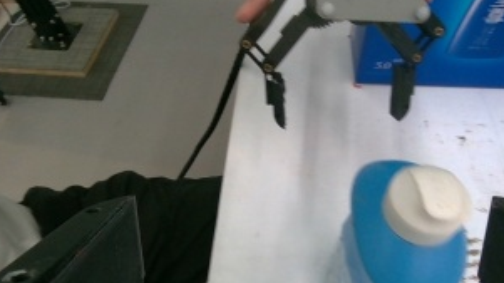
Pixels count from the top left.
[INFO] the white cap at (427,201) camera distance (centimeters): 13.8
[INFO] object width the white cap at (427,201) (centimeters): 3.3
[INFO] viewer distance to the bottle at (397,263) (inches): 6.2
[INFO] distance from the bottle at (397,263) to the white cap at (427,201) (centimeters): 3.5
